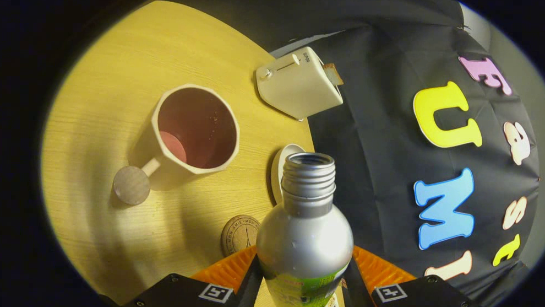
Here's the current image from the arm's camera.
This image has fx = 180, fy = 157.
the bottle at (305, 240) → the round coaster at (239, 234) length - 20.6 centimetres
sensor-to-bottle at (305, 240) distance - 8.3 centimetres
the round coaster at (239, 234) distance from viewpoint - 25.4 centimetres
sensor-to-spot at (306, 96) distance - 44.0 centimetres
